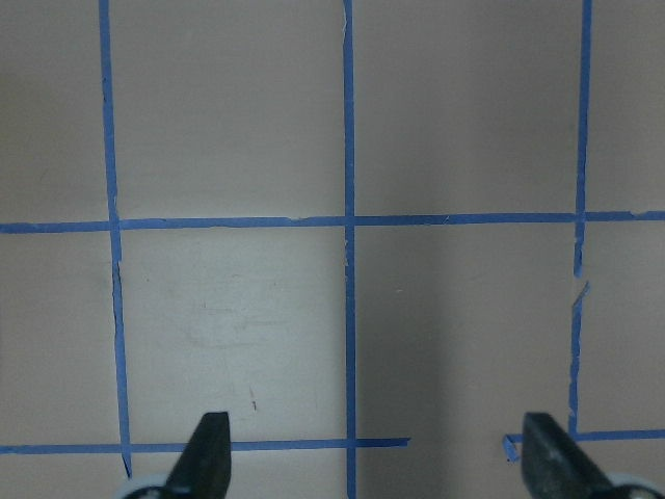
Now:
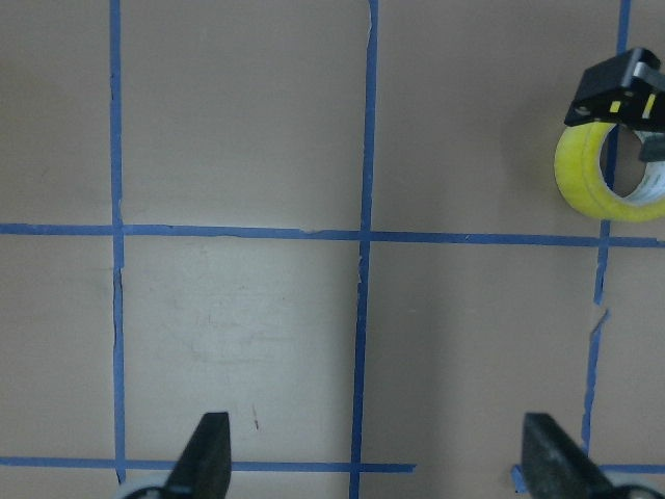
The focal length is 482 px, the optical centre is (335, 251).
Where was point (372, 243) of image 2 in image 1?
[356, 228]
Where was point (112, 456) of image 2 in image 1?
[118, 441]
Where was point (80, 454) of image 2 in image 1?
[88, 441]
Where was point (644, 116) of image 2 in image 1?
moved
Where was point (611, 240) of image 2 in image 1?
[587, 215]
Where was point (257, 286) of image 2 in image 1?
[249, 273]
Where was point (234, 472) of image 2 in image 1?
[235, 454]
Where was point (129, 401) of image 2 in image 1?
[132, 388]
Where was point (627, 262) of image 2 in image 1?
[603, 236]
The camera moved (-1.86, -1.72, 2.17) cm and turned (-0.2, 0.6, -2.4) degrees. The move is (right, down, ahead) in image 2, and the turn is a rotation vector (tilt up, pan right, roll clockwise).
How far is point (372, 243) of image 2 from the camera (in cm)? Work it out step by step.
In image 1: (356, 228)
Lens distortion: small
Corrected for the turn = (356, 228) rotated by (0.2, -0.6, 2.4) degrees = (352, 227)
Disparity in x = 352 - 372 = -20 px
Pixels from centre = 352 - 335 = 17 px
Depth = (focal length * move right - pixels from centre * move ahead) / disparity = (482 * (-1.86) - 17 * 2.17) / (-20) = (-896.52 - 36.89) / (-20) = -933.41 / (-20) = 46.7 cm
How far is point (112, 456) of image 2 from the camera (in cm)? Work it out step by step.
In image 1: (118, 441)
Lens distortion: small
Corrected for the turn = (118, 441) rotated by (0.2, -0.6, 2.4) degrees = (104, 431)
Disparity in y = 431 - 456 = -25 px
Pixels from centre = 431 - 251 = 180 px
Depth = (focal length * move down - pixels from centre * move ahead) / disparity = (482 * (-1.72) - 180 * 2.17) / (-25) = (-829.04 - 390.6) / (-25) = -1219.64 / (-25) = 48.8 cm
